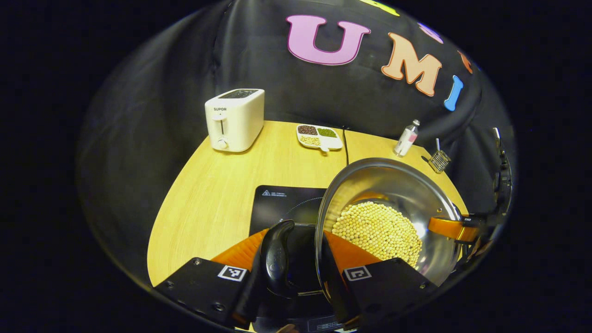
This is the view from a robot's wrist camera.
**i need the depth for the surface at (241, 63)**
It's roughly 40.7 cm from the lens.

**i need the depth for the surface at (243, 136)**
It's roughly 35.9 cm from the lens.

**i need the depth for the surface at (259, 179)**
It's roughly 33.8 cm from the lens.

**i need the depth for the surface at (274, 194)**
It's roughly 25.7 cm from the lens.

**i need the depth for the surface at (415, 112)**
It's roughly 49.3 cm from the lens.

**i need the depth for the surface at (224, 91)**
It's roughly 47.8 cm from the lens.

